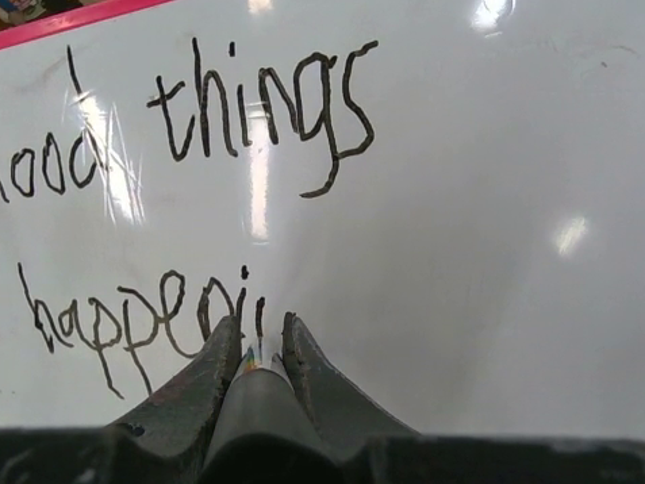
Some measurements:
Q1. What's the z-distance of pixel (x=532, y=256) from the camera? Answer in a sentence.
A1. The distance from the camera to pixel (x=532, y=256) is 17.7 centimeters.

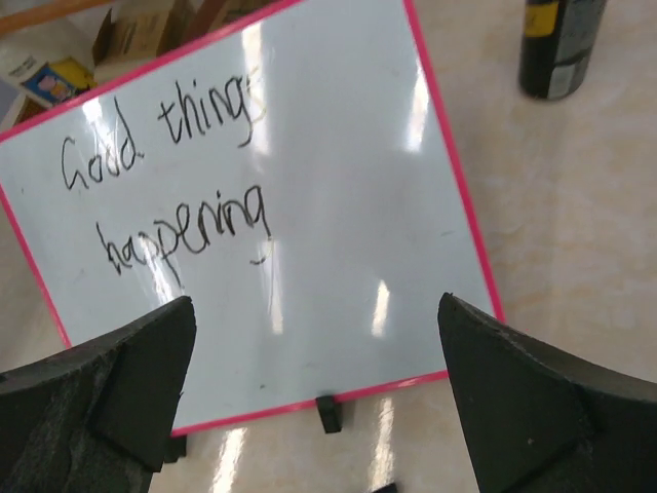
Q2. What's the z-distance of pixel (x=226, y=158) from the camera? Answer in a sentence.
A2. The distance from the camera to pixel (x=226, y=158) is 28.6 centimeters.

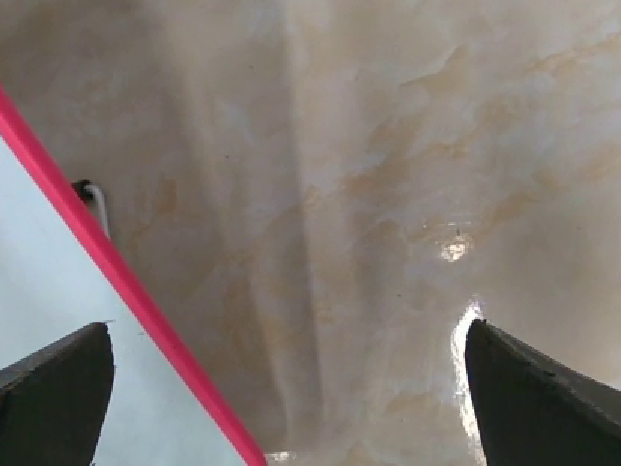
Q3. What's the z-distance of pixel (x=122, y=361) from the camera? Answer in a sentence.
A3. The distance from the camera to pixel (x=122, y=361) is 20.3 centimeters.

